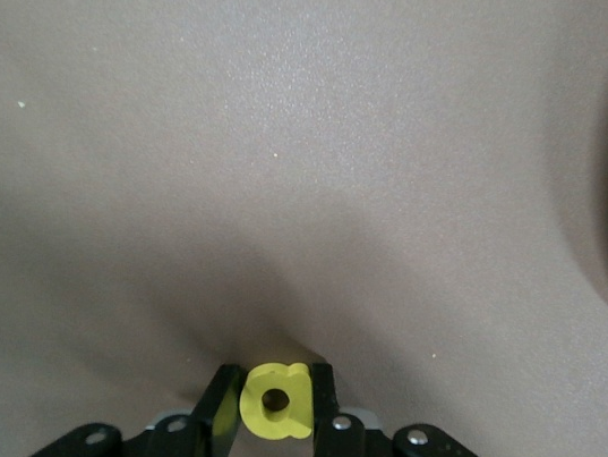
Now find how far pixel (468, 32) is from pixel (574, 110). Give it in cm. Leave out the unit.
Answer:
4.6
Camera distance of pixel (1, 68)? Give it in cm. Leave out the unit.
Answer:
14.4
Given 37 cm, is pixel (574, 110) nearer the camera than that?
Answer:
yes
